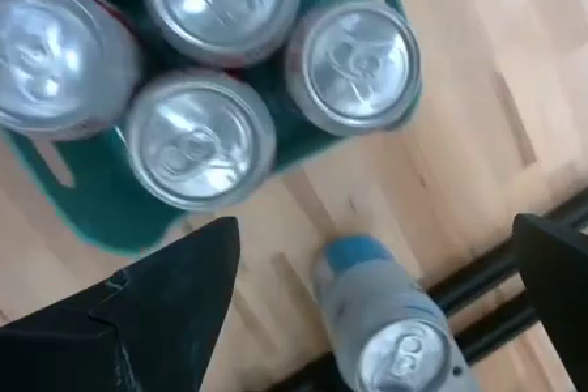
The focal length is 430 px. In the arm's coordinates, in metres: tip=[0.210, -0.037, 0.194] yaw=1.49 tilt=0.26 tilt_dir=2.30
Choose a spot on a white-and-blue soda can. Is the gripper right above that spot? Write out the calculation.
White-and-blue soda can: pixel (403, 365)
Going straight down, the gripper lands at: (312, 143)
Error right in the picture ≈ 0.034 m
Error up in the picture ≈ -0.104 m
Picture right, in the arm's axes = (cos(yaw), sin(yaw)) = (cos(1.49), sin(1.49)) = (0.081, 0.997)
Picture up, in the arm's axes = (-sin(yaw), cos(yaw)) = (-0.997, 0.081)
Move = error right × picture right + error up × picture up = 0.034 × (0.081, 0.997) + (-0.104) × (-0.997, 0.081) = (0.106, 0.025) m
New position = tip + move = (0.210, -0.037) + (0.106, 0.025) = (0.316, -0.012) m
Length of the move = √(0.106² + 0.025²) = 0.109 m
Lined up (within 0.02 m)? 0.109 ≥ 0.02, so no
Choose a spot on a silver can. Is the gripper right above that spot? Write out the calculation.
Silver can: pixel (42, 46)
Going straight down, the gripper lands at: (312, 143)
Error right in the picture ≈ -0.112 m
Error up in the picture ≈ 0.054 m
Picture right, in the arm's axes = (cos(yaw), sin(yaw)) = (cos(1.49), sin(1.49)) = (0.081, 0.997)
Picture up, in the arm's axes = (-sin(yaw), cos(yaw)) = (-0.997, 0.081)
Move = error right × picture right + error up × picture up = -0.112 × (0.081, 0.997) + 0.054 × (-0.997, 0.081) = (-0.063, -0.107) m
New position = tip + move = (0.210, -0.037) + (-0.063, -0.107) = (0.147, -0.144) m
Length of the move = √((-0.063)² + (-0.107)²) = 0.124 m
Lined up (within 0.02 m)? 0.124 ≥ 0.02, so no
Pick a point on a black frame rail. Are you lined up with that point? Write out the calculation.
Black frame rail: pixel (315, 384)
Going straight down, the gripper lands at: (312, 143)
Error right in the picture ≈ -0.002 m
Error up in the picture ≈ -0.188 m
Picture right, in the arm's axes = (cos(yaw), sin(yaw)) = (cos(1.49), sin(1.49)) = (0.081, 0.997)
Picture up, in the arm's axes = (-sin(yaw), cos(yaw)) = (-0.997, 0.081)
Move = error right × picture right + error up × picture up = -0.002 × (0.081, 0.997) + (-0.188) × (-0.997, 0.081) = (0.187, -0.017) m
New position = tip + move = (0.210, -0.037) + (0.187, -0.017) = (0.397, -0.054) m
Length of the move = √(0.187² + (-0.017)²) = 0.188 m
Lined up (within 0.02 m)? 0.188 ≥ 0.02, so no
